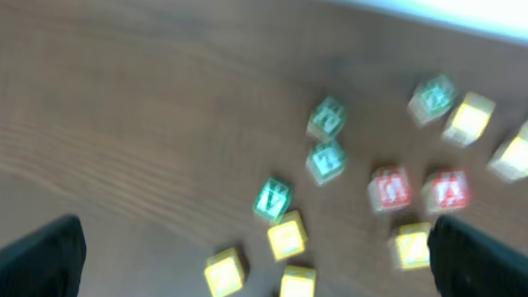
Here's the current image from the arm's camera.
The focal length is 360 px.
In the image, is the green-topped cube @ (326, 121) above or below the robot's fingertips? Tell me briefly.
The green-topped cube @ (326, 121) appears above the robot's fingertips in the image.
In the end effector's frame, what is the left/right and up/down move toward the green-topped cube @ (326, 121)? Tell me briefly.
The gripper should go 8.0 centimeters right and 11.6 centimeters down.
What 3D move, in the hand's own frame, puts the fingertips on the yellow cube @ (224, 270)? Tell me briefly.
It's 2.7 centimeters left, 22.3 centimeters down and 17.5 centimeters forward.
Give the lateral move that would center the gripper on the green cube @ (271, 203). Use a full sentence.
The left/right gap between the gripper fingers and the green cube @ (271, 203) measures 1.9 centimeters right.
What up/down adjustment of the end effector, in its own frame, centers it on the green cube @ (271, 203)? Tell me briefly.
Shift 17.8 centimeters down.
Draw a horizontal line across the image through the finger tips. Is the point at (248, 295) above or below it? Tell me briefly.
In the image, the point at (248, 295) is below the finger tips.
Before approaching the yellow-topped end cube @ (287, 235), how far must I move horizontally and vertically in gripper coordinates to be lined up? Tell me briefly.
You'd move 3.4 centimeters right and 19.8 centimeters down.
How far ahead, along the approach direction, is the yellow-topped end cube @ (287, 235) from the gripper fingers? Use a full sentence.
The forward offset of the yellow-topped end cube @ (287, 235) from the gripper's fingertips along the gripper's axis is 19.7 centimeters.
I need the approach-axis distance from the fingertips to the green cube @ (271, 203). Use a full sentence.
The remaining forward travel before the fingers are even with the green cube @ (271, 203) is 22.0 centimeters.
